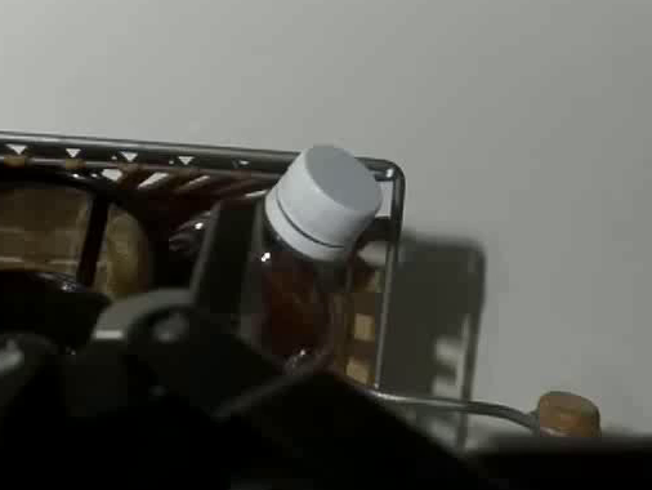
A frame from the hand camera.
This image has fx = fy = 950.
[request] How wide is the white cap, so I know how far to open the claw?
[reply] 0.029 meters
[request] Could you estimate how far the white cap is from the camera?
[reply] 0.280 meters
